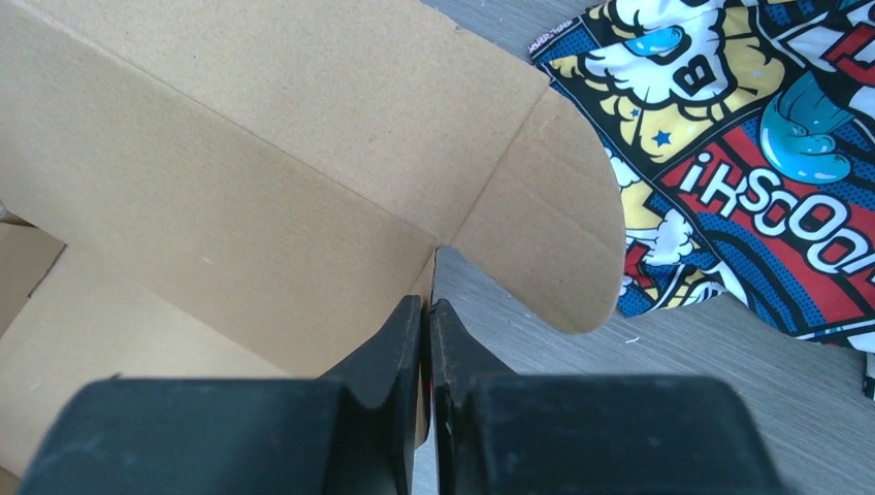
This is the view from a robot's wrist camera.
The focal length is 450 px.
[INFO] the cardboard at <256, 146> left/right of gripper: left
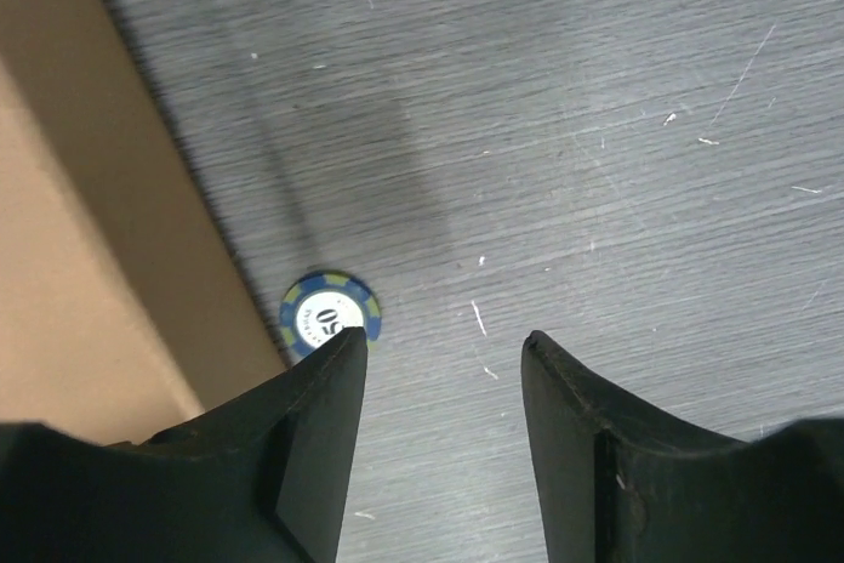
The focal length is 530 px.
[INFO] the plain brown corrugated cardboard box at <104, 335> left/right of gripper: left
